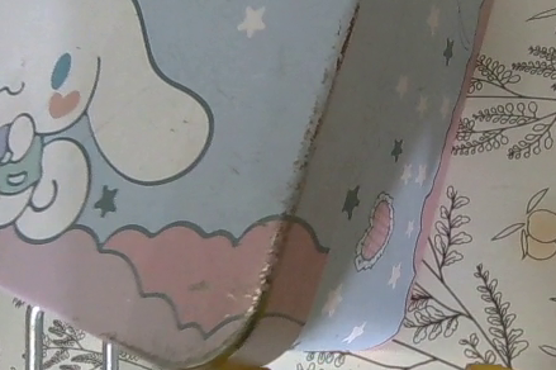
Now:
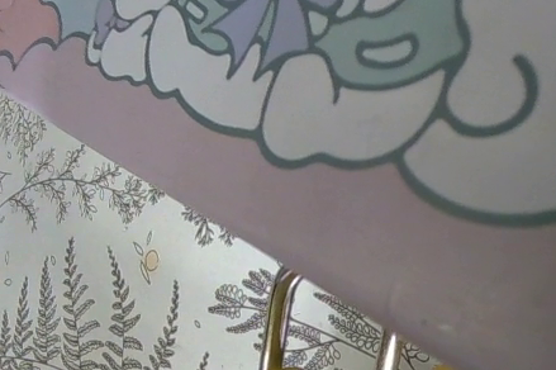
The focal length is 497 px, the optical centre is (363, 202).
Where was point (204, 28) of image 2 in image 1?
out of view
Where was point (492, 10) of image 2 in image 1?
[48, 162]
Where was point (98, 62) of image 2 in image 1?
out of view
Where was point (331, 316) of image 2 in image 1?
hidden
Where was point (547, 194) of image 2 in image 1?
[54, 231]
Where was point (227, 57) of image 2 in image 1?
out of view
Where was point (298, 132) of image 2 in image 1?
out of view
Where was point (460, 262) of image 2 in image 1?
[28, 261]
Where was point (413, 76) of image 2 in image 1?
[23, 189]
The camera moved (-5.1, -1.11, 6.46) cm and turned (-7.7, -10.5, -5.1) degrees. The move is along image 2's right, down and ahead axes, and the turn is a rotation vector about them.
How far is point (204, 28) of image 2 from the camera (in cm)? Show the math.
In image 1: out of view, so can't triangulate
Depth by eye ≈ 5.7 cm
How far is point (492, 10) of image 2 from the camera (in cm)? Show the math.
In image 1: (48, 162)
Lens distortion: small
Corrected for the turn = (48, 162) rotated by (7.7, 10.5, 5.1) degrees = (165, 78)
Parallax in x = 165 − 492 = -327 px
Pixels from centre = 165 − 363 = -198 px
Depth = (focal length × move right − pixels from centre × move ahead) / parallax = (497 × (-5.1) − (-198) × 6.46) / (-327) = (-2534.7 − (-1279.08)) / (-327) = -1255.62 / (-327) = 3.8 cm
